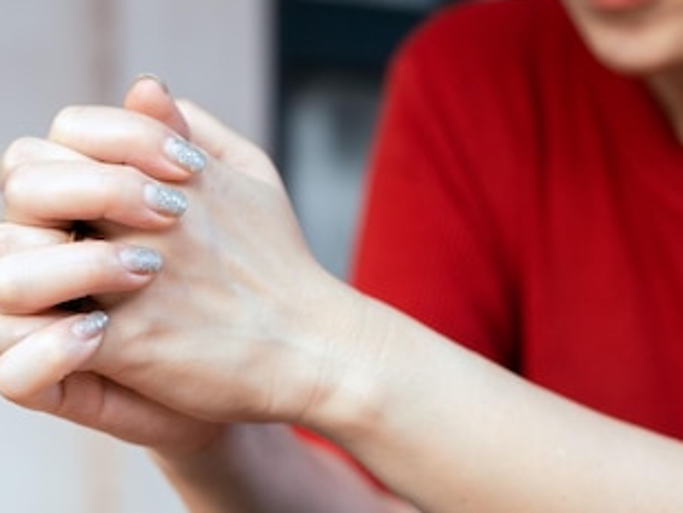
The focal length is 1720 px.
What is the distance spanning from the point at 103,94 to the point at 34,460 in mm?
589

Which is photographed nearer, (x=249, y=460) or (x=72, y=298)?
(x=72, y=298)

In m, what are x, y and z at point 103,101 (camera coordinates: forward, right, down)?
(2.76, -0.38, -0.25)

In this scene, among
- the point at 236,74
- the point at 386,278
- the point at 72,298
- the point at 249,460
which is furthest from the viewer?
the point at 236,74

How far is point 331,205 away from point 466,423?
218cm

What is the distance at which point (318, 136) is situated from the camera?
2.85 meters

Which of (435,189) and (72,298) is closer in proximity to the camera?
(72,298)

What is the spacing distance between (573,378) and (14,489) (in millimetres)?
1693

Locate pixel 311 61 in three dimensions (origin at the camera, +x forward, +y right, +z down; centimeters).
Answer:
(281, -5, -32)

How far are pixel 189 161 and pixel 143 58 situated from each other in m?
2.03

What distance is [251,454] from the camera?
837 millimetres

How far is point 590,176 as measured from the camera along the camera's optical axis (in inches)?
44.8

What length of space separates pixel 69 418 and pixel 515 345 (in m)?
0.54

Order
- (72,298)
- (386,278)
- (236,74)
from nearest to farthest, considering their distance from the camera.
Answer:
(72,298), (386,278), (236,74)

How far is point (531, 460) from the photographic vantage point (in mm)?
728

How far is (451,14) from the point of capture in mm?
1217

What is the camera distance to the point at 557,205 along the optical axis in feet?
3.72

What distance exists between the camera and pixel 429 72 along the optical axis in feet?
3.87

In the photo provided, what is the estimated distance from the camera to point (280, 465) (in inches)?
34.2

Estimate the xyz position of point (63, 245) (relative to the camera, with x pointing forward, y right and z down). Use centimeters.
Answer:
(63, -10, 0)

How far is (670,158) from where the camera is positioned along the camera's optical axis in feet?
3.67

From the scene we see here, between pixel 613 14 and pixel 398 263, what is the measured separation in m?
0.23

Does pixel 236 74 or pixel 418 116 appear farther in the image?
pixel 236 74
